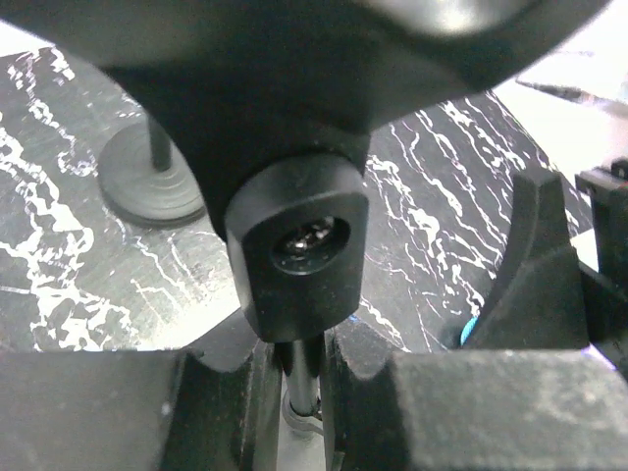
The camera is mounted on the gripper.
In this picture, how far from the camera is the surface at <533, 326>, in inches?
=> 7.1 in
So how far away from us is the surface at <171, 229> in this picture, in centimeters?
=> 34.8 cm
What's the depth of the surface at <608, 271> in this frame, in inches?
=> 6.4 in
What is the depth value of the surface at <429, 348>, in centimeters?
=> 37.8 cm
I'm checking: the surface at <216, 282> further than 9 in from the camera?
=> yes
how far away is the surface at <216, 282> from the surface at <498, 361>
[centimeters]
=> 32.4 cm
